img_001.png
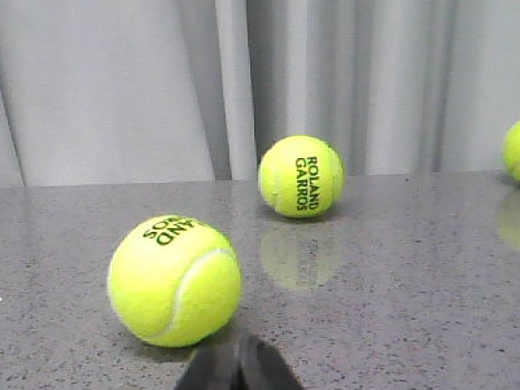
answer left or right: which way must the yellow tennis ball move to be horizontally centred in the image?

right

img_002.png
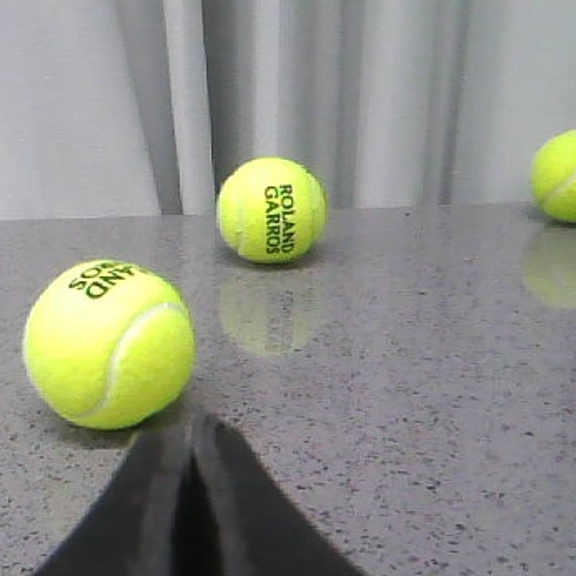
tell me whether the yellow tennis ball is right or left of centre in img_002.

left

